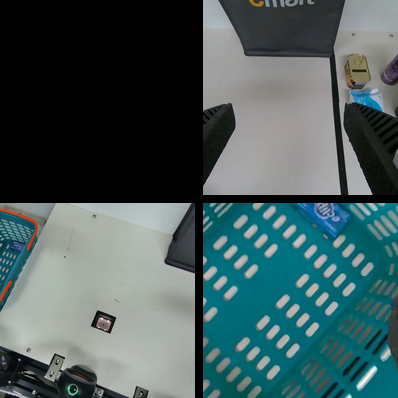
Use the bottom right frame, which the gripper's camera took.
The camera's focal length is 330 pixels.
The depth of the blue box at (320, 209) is 41.6 centimetres.
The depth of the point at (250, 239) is 42.5 centimetres.
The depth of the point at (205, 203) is 33.3 centimetres.
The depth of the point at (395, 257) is 41.1 centimetres.
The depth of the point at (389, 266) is 42.5 centimetres.
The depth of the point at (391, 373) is 27.7 centimetres.
